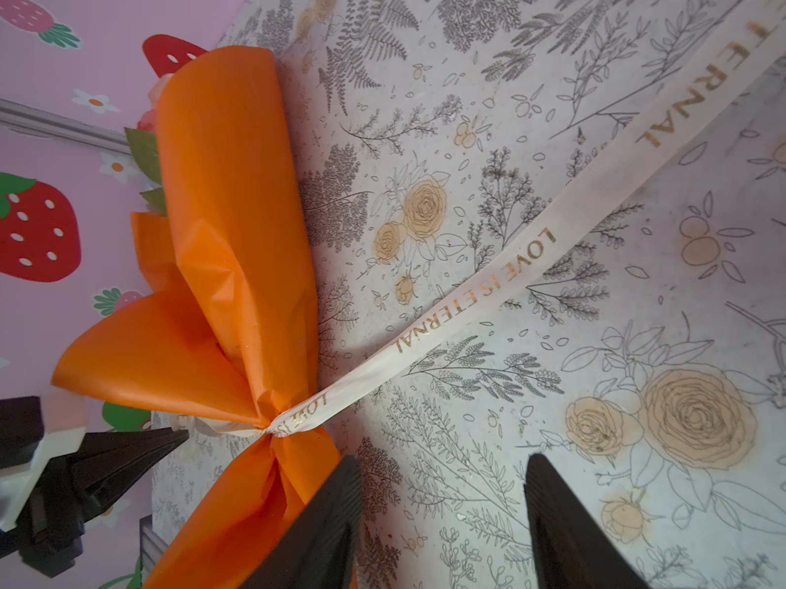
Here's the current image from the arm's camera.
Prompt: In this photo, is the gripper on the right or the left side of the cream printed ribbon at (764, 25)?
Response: Left

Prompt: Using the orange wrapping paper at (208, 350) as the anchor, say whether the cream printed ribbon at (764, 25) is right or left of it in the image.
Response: Right

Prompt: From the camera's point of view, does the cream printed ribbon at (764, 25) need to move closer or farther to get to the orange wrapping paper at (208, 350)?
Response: Farther

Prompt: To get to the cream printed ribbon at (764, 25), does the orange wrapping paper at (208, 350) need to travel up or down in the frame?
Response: Up

